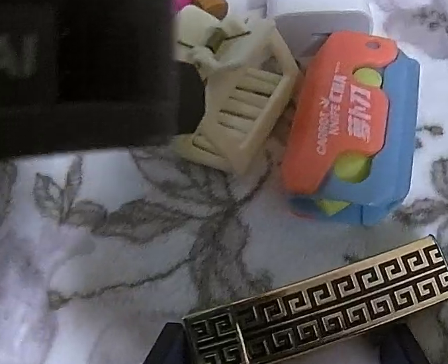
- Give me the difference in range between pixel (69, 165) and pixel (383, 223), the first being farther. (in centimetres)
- 4.2 centimetres
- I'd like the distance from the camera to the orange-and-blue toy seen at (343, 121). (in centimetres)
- 12.4 centimetres
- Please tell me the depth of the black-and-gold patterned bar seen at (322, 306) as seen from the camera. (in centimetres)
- 10.9 centimetres
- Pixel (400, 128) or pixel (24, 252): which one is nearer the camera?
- pixel (400, 128)
